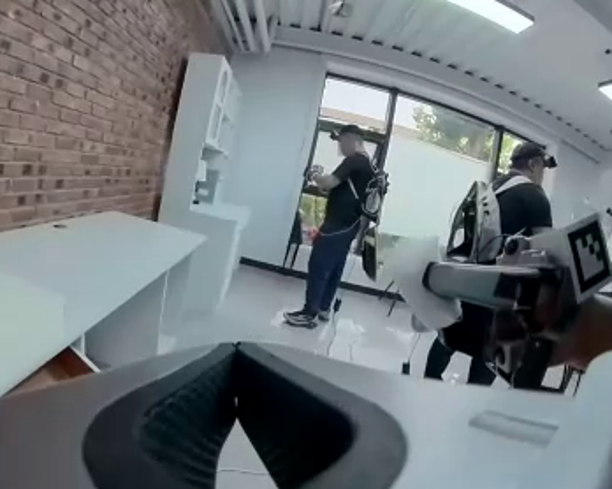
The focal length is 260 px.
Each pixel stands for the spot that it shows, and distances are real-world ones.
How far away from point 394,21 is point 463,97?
4.999ft

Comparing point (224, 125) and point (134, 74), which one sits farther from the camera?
point (224, 125)

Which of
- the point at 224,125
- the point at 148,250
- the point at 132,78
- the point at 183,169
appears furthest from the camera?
the point at 224,125

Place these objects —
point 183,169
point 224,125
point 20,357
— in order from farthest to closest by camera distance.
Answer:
point 224,125 → point 183,169 → point 20,357

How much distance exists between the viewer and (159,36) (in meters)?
1.139

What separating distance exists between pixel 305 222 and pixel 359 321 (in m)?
1.390

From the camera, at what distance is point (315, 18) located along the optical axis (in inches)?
92.04

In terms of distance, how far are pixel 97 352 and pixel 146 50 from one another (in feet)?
5.672

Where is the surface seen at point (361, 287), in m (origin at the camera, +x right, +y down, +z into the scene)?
(0.718, 0.555, 3.493)

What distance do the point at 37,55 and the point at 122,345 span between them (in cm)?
131.9

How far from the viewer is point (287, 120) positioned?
9.454ft

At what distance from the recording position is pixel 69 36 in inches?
21.79

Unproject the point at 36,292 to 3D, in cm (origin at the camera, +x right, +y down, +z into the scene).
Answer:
(-49.0, 10.8, 33.1)

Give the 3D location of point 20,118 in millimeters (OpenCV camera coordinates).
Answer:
(-930, -415, 491)

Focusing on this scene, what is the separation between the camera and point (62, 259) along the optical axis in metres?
0.587

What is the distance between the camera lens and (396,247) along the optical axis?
25.7cm

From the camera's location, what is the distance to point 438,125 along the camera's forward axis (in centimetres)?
343.1

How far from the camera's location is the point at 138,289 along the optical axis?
621 millimetres

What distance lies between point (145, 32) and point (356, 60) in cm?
259.9

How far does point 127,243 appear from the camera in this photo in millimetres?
880

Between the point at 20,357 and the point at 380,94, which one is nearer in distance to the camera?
the point at 20,357

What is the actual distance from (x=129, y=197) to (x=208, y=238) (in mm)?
641

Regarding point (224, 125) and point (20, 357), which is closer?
point (20, 357)
